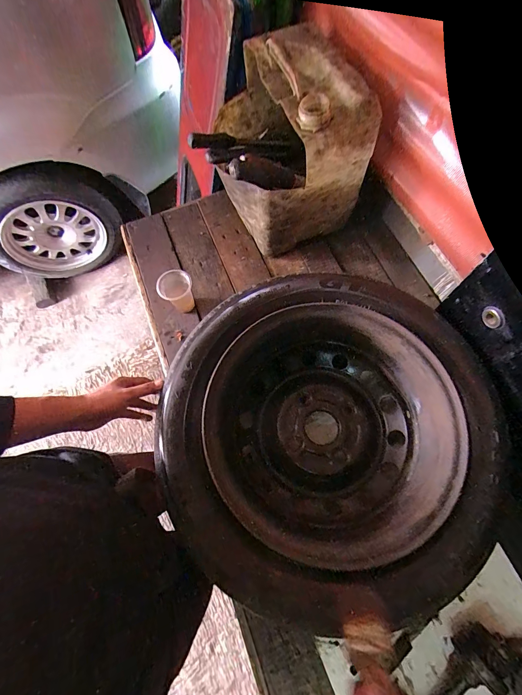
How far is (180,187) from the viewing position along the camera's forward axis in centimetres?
135.9

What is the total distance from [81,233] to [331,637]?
164.5 cm

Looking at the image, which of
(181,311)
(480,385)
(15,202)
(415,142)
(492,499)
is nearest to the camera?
(492,499)

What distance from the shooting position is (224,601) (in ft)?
3.612

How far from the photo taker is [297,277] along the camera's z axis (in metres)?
0.592

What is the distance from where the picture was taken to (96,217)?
1437 millimetres

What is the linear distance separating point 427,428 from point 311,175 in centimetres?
48.3

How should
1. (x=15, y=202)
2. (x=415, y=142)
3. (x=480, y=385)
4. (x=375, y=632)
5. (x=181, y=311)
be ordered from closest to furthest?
1. (x=375, y=632)
2. (x=480, y=385)
3. (x=415, y=142)
4. (x=181, y=311)
5. (x=15, y=202)

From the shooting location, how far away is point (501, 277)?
46.4 centimetres

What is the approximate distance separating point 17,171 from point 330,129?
117.7 cm

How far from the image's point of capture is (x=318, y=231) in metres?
0.771

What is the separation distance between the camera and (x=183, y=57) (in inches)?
37.24

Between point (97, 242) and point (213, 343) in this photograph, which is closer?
point (213, 343)

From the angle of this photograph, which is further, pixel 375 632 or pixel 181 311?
pixel 181 311

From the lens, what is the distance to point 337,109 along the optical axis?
0.564 metres

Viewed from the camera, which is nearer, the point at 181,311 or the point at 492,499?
the point at 492,499

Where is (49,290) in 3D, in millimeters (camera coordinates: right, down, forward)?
(-1027, -276, 1607)

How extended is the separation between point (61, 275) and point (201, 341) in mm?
1406

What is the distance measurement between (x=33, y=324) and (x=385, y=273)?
62.61 inches

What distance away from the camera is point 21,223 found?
133.0 cm

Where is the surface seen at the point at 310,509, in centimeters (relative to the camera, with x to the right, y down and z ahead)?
(8.2, 27.1, 55.2)

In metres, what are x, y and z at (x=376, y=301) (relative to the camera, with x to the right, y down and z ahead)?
(0.201, -0.080, 0.576)

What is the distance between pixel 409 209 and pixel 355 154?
0.538 feet
